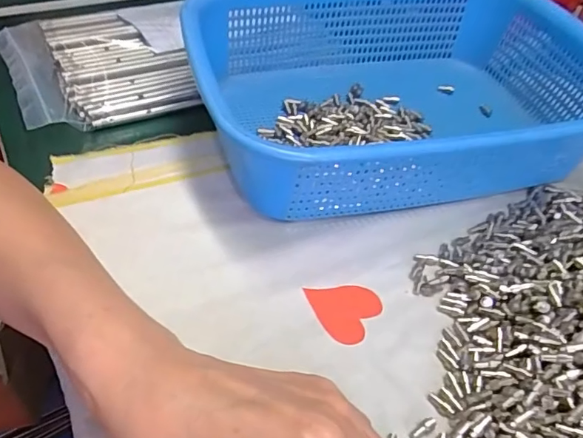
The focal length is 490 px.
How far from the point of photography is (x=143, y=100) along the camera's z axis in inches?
15.10

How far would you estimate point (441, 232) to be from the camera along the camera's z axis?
1.045ft

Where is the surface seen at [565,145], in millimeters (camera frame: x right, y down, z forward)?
(182, -48, 347)

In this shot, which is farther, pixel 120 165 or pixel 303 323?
pixel 120 165

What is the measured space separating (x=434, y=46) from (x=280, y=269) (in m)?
0.29

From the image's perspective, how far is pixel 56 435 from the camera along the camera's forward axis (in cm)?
76.3

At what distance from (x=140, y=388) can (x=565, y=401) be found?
0.614 ft

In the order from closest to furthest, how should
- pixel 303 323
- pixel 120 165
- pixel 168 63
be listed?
pixel 303 323, pixel 120 165, pixel 168 63

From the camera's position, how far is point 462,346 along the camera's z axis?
0.26 m

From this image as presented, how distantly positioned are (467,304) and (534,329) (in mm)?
34

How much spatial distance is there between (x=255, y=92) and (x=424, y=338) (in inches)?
9.97

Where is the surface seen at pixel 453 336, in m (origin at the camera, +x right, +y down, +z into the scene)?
(0.084, 0.062, 0.258)

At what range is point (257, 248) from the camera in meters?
0.29

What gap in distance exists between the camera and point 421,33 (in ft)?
1.46

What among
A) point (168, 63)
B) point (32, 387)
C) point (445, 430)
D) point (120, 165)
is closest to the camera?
point (445, 430)

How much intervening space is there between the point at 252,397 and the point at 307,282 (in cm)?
12.0

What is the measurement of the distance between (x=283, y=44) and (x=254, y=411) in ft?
1.09

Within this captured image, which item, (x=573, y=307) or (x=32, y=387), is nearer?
(x=573, y=307)

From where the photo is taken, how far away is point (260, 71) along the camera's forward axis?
0.42m

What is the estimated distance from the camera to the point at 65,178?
322 mm

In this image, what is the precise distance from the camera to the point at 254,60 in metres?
0.41

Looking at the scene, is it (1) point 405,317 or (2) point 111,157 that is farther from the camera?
(2) point 111,157

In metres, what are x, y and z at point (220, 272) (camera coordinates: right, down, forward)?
(-0.041, 0.031, 0.274)
